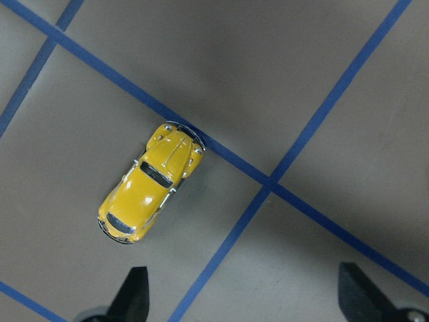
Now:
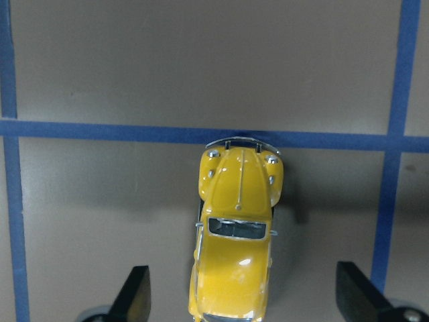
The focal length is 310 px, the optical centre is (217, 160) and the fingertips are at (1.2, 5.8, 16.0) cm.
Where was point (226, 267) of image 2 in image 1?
[138, 192]
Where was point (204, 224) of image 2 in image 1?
[139, 162]
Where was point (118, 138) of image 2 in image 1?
[118, 84]
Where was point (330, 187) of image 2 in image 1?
[222, 187]
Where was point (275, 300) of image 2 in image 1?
[154, 236]
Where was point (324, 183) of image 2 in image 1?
[220, 183]
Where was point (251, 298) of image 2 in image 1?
[138, 220]
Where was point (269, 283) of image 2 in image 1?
[156, 220]
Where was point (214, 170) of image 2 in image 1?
[162, 136]
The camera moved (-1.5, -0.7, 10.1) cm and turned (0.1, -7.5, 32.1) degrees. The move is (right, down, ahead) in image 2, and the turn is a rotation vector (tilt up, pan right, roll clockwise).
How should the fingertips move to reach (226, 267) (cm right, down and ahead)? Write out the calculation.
Match in image 1: (138, 192)
Lens distortion: small
With the camera's turn undone = (138, 192) rotated by (-0.1, 7.5, -32.1) degrees = (206, 217)
Shift in y = 217 - 267 = -50 px
Pixels from centre = 217 - 160 = 57 px
Depth = (focal length * move down - pixels from centre * move ahead) / shift = (310 * (-0.7) - 57 * 10.1) / (-50) = (-217 - 575.7) / (-50) = -792.7 / (-50) = 15.9 cm
Right of the camera = (x - centre x) * depth / focal length = (226 - 217) * 15.9 / 310 = 0.5 cm
Down from the camera = (y - centre y) * depth / focal length = (267 - 160) * 15.9 / 310 = 5.5 cm
Offset = (right, down, depth) - fingertips = (0.5, 5.5, 15.9) - (1.2, 5.8, 16.0) = (-0.7, -0.3, -0.1) cm
Between the fingers? yes
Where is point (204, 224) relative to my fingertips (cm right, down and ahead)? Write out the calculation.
Match in image 1: (139, 162)
Lens distortion: small
With the camera's turn undone = (139, 162) rotated by (-0.1, 7.5, -32.1) degrees = (192, 192)
Shift in y = 192 - 224 = -32 px
Pixels from centre = 192 - 160 = 32 px
Depth = (focal length * move down - pixels from centre * move ahead) / shift = (310 * (-0.7) - 32 * 10.1) / (-32) = (-217 - 323.2) / (-32) = -540.2 / (-32) = 16.9 cm
Right of the camera = (x - centre x) * depth / focal length = (204 - 217) * 16.9 / 310 = -0.7 cm
Down from the camera = (y - centre y) * depth / focal length = (224 - 160) * 16.9 / 310 = 3.5 cm
Offset = (right, down, depth) - fingertips = (-0.7, 3.5, 16.9) - (1.2, 5.8, 16.0) = (-1.9, -2.3, 0.9) cm
Between the fingers? no
